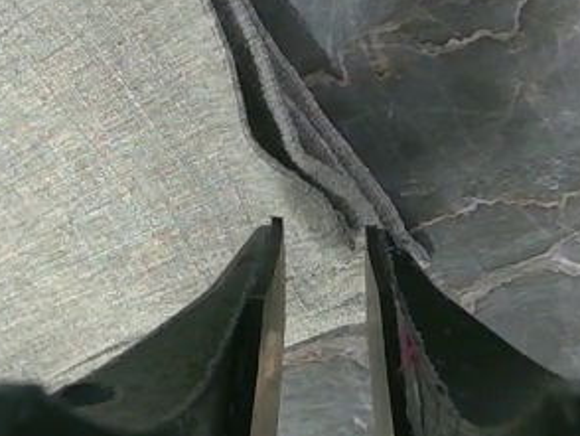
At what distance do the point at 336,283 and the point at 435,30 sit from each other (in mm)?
68

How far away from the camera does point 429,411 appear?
8.4 centimetres

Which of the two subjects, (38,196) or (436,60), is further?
(38,196)

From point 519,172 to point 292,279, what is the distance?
0.200 feet

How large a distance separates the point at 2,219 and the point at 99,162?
1.39 inches

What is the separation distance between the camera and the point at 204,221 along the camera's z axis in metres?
0.185

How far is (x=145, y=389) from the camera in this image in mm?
78

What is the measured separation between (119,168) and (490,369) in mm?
120

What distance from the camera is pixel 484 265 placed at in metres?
0.173

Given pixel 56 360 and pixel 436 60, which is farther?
pixel 56 360

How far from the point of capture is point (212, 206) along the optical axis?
182 mm

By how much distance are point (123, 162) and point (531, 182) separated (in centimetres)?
9.1

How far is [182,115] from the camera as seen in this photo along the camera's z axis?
0.168 meters

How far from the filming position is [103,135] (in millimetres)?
176

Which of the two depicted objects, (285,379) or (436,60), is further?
(285,379)

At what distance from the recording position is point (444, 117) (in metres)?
0.153

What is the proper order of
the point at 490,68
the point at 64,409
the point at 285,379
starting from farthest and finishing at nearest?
the point at 285,379 → the point at 490,68 → the point at 64,409

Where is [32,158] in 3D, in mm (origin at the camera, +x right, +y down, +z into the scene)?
(-61, -14, 185)

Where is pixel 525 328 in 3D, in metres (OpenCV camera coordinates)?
(0.055, 0.026, 0.181)

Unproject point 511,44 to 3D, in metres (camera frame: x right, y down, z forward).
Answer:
(0.042, -0.033, 0.141)

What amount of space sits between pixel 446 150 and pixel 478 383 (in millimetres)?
87

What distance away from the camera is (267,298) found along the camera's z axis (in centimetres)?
13.3

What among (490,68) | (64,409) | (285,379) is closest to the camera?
(64,409)
